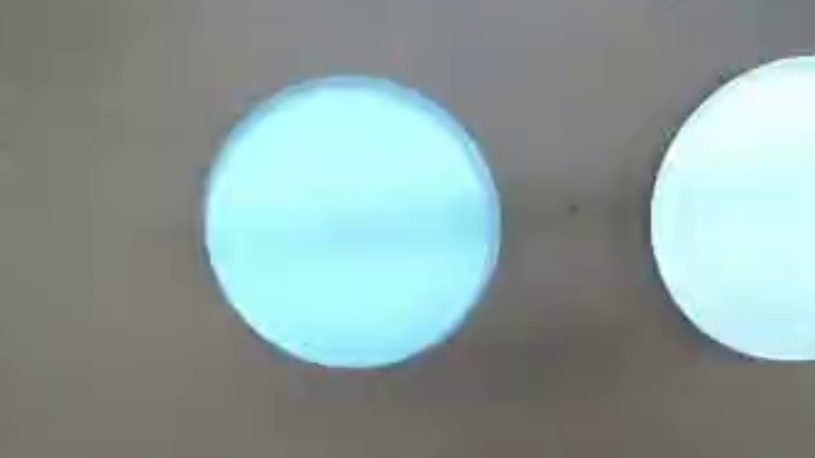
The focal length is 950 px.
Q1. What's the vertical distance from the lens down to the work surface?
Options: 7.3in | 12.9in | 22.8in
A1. 22.8in

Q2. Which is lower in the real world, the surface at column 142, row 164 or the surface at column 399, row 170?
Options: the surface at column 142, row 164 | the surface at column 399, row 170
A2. the surface at column 142, row 164

